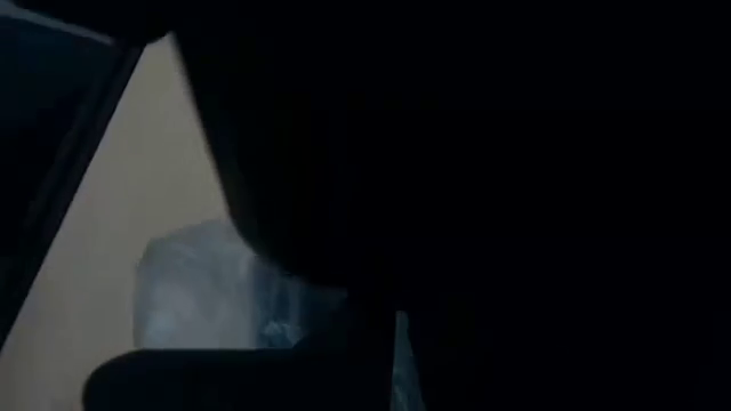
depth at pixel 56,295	18.3 centimeters
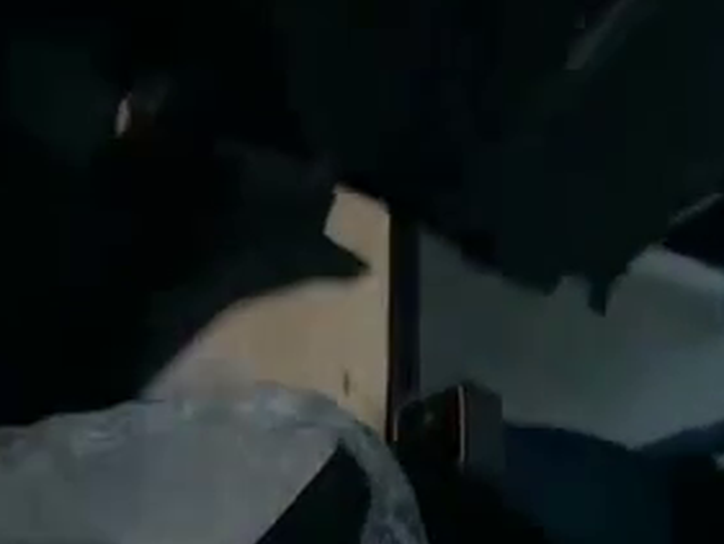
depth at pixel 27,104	11.1 centimeters
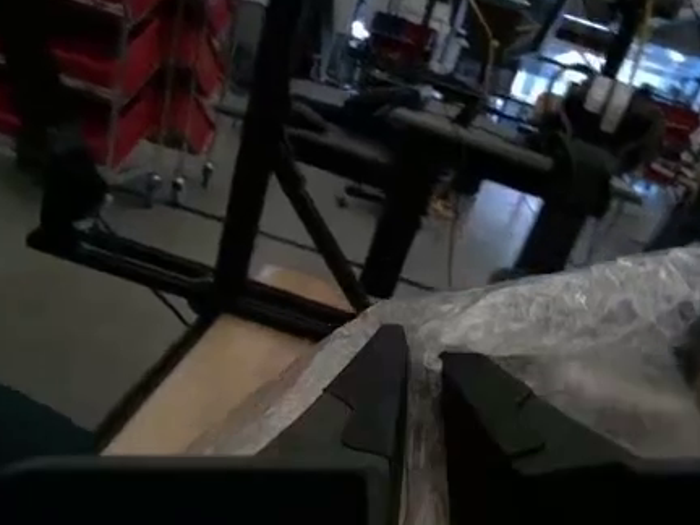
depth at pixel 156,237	255.7 centimeters
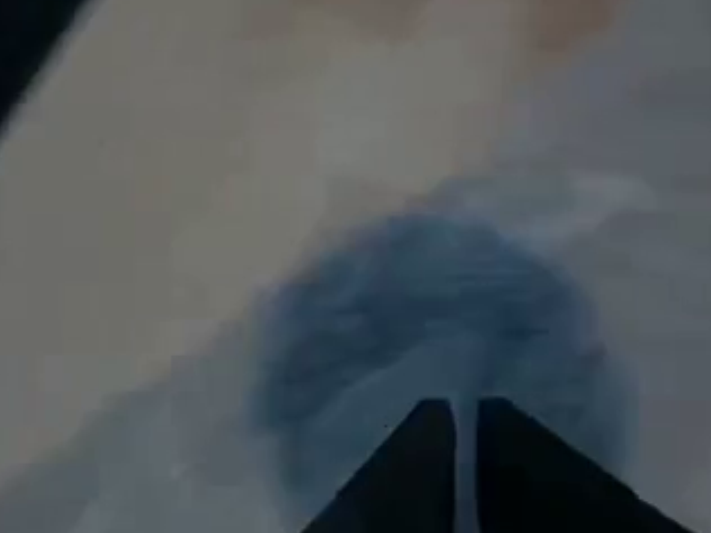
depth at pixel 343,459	25.1 centimeters
